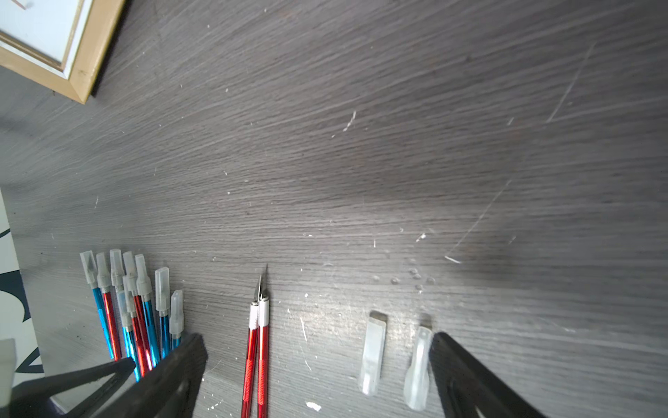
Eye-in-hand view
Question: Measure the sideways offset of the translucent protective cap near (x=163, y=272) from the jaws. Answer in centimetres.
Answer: left: 17.0 cm

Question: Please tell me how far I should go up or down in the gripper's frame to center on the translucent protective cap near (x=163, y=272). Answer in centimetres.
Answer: down: 7.7 cm

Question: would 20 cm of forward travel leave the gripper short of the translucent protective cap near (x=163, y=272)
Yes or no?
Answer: no

